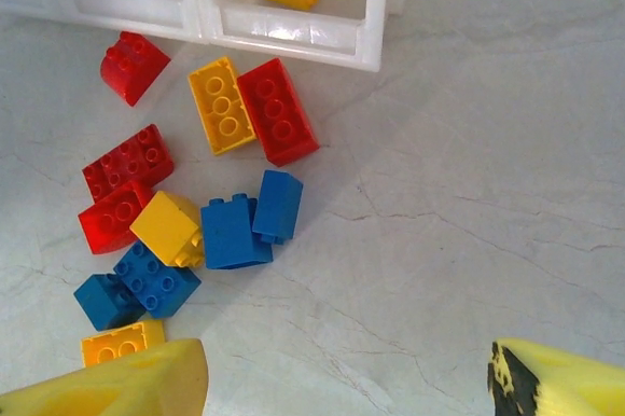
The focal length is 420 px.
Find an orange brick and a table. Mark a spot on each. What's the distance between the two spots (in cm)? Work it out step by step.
Orange brick: at (121, 342), depth ~ 27.1 cm
Table: at (517, 156), depth ~ 25.8 cm
Offset in the image plane ~ 27.6 cm
Depth offset = 27.1 - 25.8 = 1.3 cm
Straight-line distance = sqrt(offset in the image plane**2 + depth offset**2) = sqrt(27.6**2 + 1.3**2) = 27.6 cm
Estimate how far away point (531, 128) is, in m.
0.259
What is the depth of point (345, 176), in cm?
27.9
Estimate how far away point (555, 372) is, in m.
0.072
